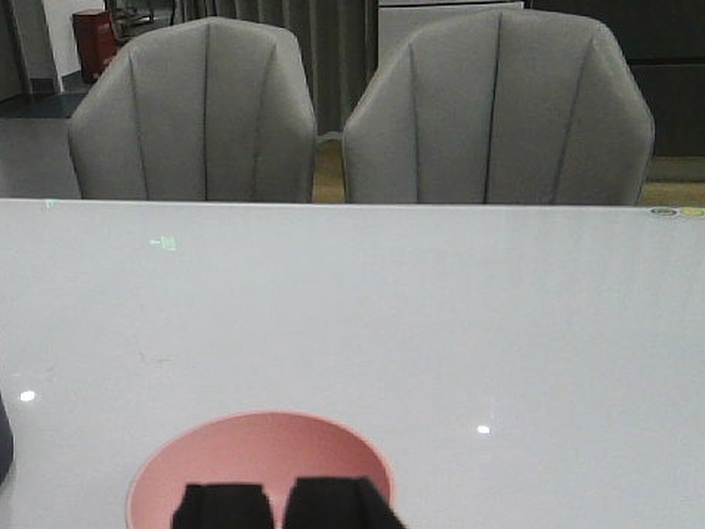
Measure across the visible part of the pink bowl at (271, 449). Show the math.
Actual size ≈ 13.6 cm
Edge pixels: (127, 502), (374, 448)
Apparent size = sqrt((374 - 127)^2 + (502 - 448)^2) = 253 px
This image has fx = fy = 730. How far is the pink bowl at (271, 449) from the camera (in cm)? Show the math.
Distance from the camera = focal length * actual size / apparent size = 730 * 13.6 / 253 = 39.2 cm
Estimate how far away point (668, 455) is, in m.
0.460
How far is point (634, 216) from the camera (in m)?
0.803
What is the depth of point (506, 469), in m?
0.459
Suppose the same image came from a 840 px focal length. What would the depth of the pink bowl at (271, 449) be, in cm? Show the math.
Distance from the camera = focal length * actual size / apparent size = 840 * 13.6 / 253 = 45.2 cm
